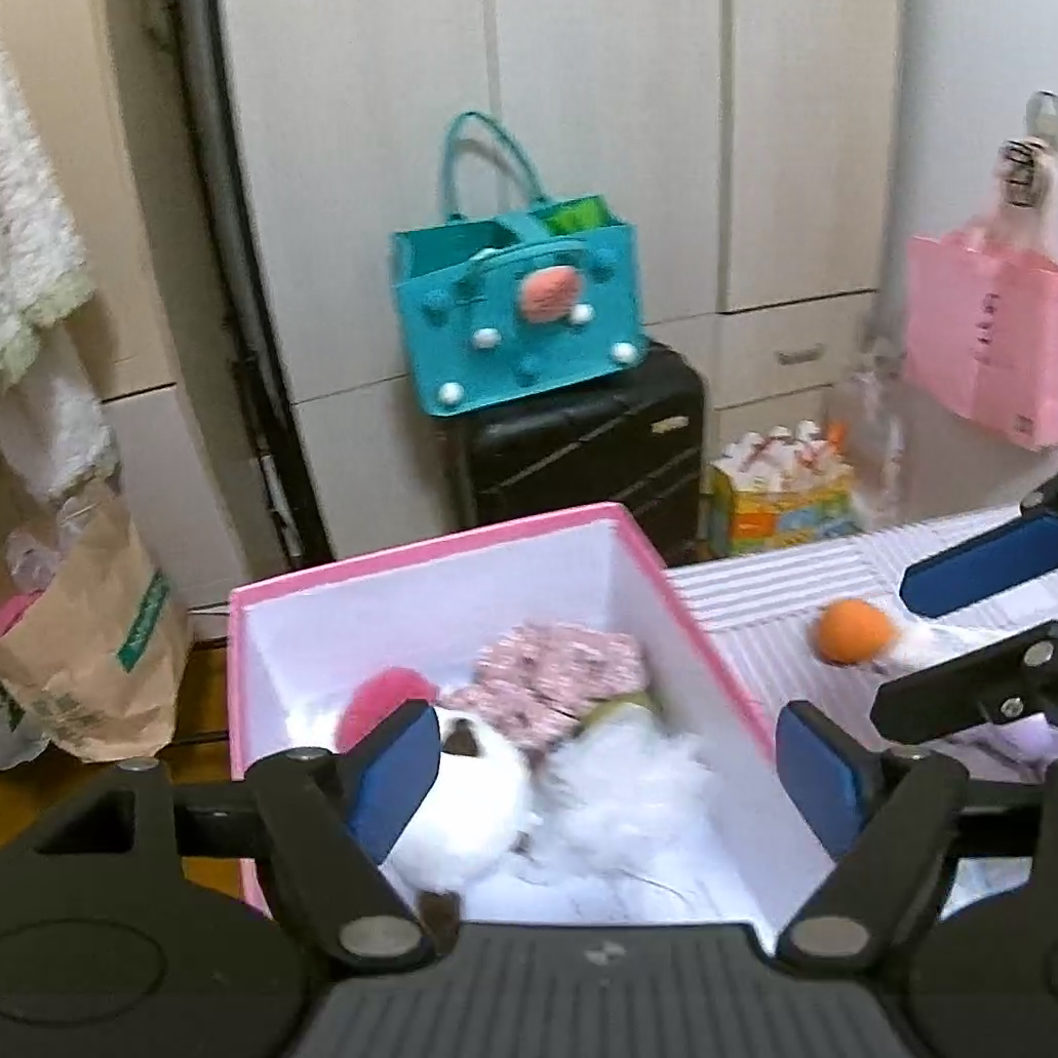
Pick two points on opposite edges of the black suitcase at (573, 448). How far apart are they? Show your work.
Actual size ≈ 35.6 cm
Endpoints: (445, 440), (703, 457)
Size in the image = √((703 − 445)² + (457 − 440)²) = 259 px
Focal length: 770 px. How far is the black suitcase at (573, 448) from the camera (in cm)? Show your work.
Depth = focal length × actual size / size in the image = 770 × 35.6 / 259 = 105.8 cm
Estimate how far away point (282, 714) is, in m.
0.379
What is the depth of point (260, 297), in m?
0.887
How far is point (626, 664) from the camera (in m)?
0.374
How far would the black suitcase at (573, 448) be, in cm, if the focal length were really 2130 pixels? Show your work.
Depth = focal length × actual size / size in the image = 2130 × 35.6 / 259 = 292.8 cm
